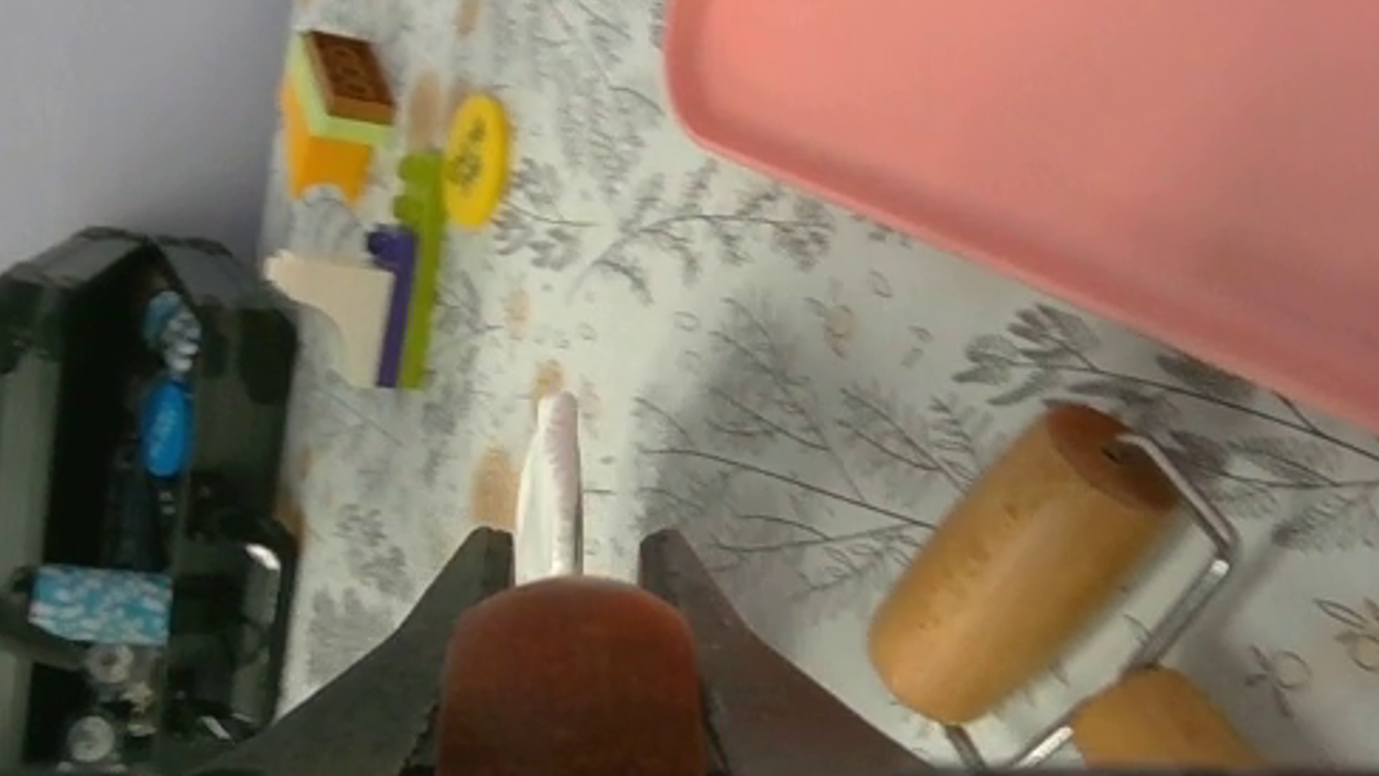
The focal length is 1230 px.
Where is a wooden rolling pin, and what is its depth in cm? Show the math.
Position in the image: (1060, 516)
Opposite edges: (951, 509), (1083, 626)
Size in the image = sqrt((1083 - 951)^2 + (626 - 509)^2) = 176 px
True size: about 2.9 cm
Depth = focal length * true size / size in the image = 1230 * 2.9 / 176 = 20.3 cm
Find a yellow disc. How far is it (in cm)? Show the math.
Position in the image: (485, 134)
Opposite edges: (475, 94), (475, 225)
Size in the image = 225 - 94 = 131 px
True size: about 5.0 cm
Depth = focal length * true size / size in the image = 1230 * 5.0 / 131 = 46.9 cm
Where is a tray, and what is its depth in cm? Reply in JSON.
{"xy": [1244, 7], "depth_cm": 19.8}
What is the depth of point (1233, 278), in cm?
19.7
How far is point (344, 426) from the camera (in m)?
0.594
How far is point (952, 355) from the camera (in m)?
0.254
